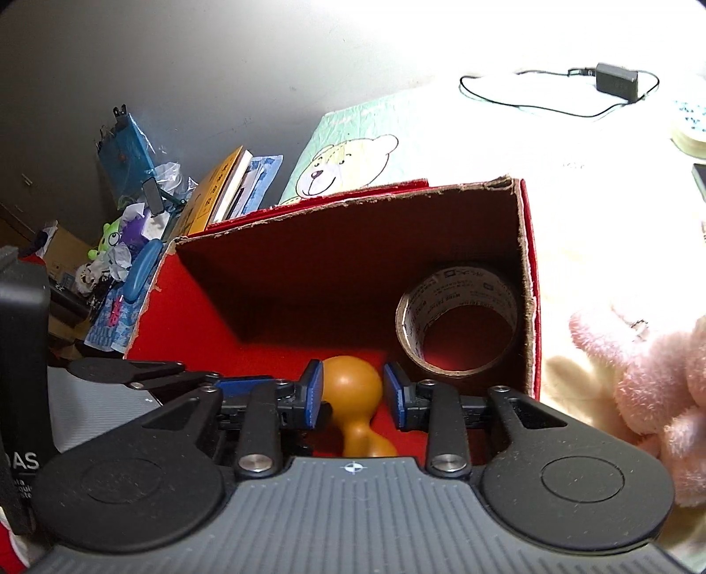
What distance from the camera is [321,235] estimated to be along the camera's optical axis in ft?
0.729

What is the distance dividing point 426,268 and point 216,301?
216 millimetres

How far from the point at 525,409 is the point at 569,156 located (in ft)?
1.097

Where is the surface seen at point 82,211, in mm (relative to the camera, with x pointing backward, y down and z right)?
(-1014, -320, -1160)

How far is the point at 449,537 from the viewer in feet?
0.124

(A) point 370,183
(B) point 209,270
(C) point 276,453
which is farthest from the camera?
(A) point 370,183

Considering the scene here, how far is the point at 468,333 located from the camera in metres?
0.248

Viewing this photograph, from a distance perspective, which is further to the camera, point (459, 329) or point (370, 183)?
point (370, 183)

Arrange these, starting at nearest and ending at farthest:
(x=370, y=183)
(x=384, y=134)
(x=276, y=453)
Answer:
(x=276, y=453)
(x=370, y=183)
(x=384, y=134)

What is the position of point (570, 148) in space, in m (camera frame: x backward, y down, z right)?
(-0.292, -0.157, 0.244)

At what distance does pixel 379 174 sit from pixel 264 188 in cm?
25.2

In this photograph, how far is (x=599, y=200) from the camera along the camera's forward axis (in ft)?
0.813

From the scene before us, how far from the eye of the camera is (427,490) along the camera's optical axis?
0.049m

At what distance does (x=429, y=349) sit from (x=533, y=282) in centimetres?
14.6

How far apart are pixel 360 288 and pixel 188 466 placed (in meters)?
0.230

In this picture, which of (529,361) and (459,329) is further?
(459,329)

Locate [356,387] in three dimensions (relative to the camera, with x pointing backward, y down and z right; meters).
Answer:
(-0.215, 0.068, 0.000)

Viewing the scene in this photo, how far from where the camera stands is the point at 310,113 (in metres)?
0.570

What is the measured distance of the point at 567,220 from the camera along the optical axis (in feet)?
0.840

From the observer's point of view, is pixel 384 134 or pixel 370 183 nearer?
pixel 370 183

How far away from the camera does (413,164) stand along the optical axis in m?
0.383

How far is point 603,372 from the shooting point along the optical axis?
0.183m

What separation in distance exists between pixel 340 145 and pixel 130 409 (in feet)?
1.509
